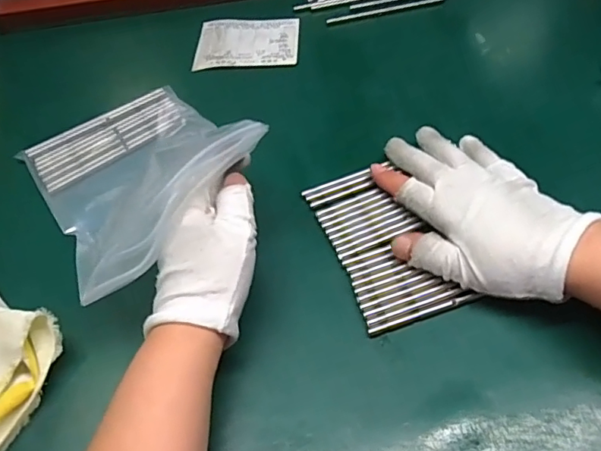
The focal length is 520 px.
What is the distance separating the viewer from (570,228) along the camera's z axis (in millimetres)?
316

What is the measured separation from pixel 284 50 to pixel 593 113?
305 mm

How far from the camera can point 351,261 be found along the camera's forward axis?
371 millimetres

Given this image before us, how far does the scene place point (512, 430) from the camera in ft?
0.99

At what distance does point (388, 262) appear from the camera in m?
0.37

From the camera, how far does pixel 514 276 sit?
0.33 metres

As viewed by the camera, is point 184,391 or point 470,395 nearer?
point 184,391

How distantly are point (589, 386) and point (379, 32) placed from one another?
0.39 meters

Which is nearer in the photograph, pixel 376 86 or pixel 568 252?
pixel 568 252

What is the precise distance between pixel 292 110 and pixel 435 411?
0.940ft

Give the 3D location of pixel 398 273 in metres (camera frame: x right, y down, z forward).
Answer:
(0.068, 0.033, 0.363)

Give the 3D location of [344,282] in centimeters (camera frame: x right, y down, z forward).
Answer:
(3.0, 3.9, 36.3)

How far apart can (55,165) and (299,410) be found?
0.29m

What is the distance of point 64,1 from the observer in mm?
611

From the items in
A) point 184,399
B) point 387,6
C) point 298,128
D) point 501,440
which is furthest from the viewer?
point 387,6

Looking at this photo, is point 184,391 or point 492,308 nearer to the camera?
point 184,391

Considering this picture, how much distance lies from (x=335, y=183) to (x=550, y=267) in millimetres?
170

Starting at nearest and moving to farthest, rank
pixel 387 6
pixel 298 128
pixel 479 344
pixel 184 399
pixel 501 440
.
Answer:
pixel 184 399
pixel 501 440
pixel 479 344
pixel 298 128
pixel 387 6

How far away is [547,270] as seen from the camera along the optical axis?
31.4cm

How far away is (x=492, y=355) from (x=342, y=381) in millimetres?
93

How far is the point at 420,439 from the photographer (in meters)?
0.30

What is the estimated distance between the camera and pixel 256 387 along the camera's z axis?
0.32m

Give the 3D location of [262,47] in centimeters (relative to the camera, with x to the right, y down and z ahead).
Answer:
(-4.1, -18.9, 54.1)
